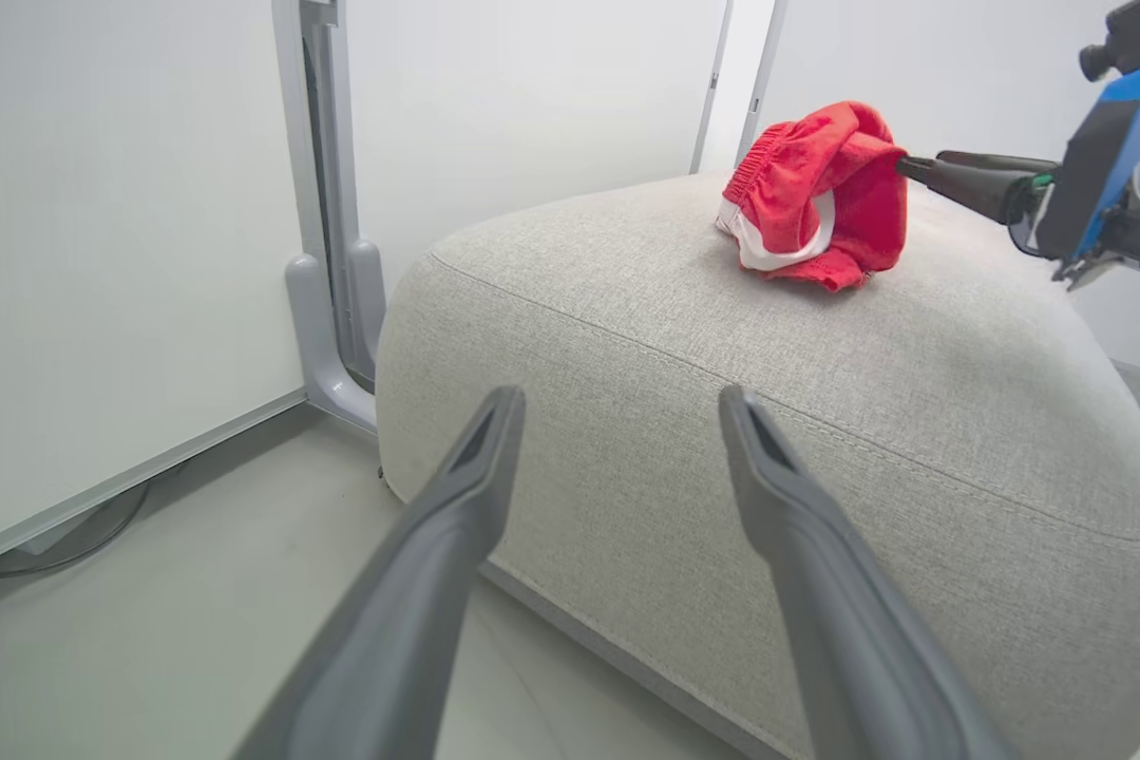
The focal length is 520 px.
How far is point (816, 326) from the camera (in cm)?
31.5
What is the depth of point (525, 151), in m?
0.825
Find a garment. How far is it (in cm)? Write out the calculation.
Location: (815, 193)
Endpoints: (800, 279), (836, 103)
Size in the image = √((836 − 800)² + (279 − 103)²) = 180 px
Real size ≈ 10.8 cm
Distance = focal length × real size / size in the image = 520 × 10.8 / 180 = 31.2 cm
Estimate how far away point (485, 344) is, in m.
0.347
